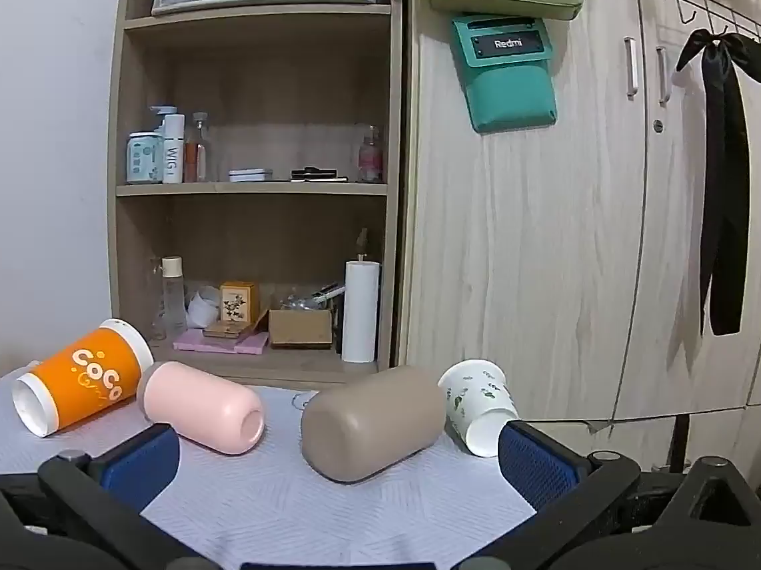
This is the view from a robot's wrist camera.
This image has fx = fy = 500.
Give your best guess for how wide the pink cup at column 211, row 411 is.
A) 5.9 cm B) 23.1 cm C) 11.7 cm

A

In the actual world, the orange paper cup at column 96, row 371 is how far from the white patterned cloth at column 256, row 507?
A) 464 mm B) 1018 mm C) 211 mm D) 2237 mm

C

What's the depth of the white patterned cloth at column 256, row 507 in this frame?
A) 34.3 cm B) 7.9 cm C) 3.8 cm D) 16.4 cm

A

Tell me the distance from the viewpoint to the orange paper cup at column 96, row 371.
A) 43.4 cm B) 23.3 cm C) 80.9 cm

A

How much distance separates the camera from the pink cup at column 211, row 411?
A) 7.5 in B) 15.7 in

B

